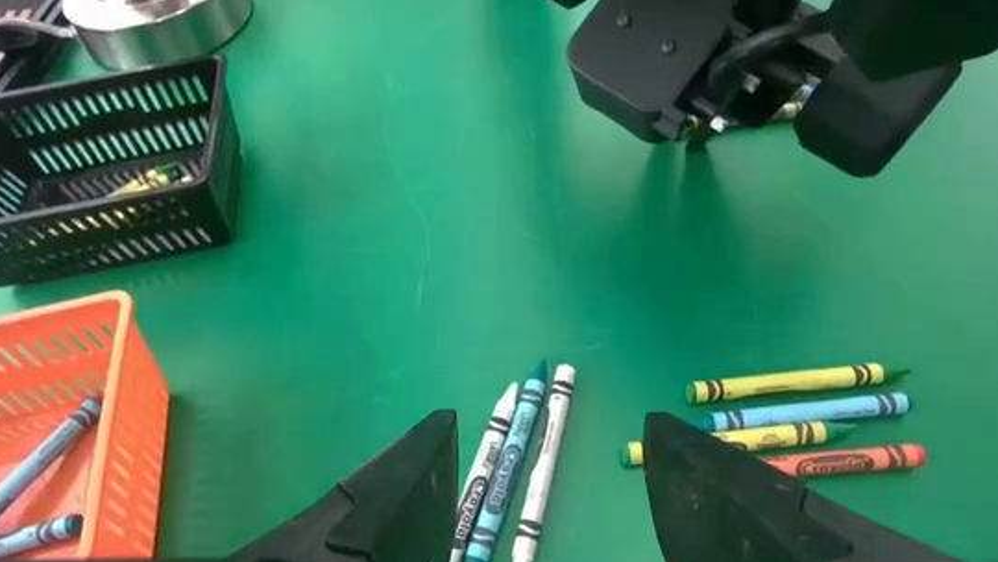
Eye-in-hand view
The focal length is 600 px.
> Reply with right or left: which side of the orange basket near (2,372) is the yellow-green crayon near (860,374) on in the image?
Right
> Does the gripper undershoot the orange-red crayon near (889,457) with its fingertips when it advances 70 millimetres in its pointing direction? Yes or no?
Yes
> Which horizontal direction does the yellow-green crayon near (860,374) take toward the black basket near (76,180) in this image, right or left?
Left
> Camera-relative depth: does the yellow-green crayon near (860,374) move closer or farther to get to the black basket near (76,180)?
Farther
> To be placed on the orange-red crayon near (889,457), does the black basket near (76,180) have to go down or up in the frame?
Down
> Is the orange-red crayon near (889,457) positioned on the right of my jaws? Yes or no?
Yes
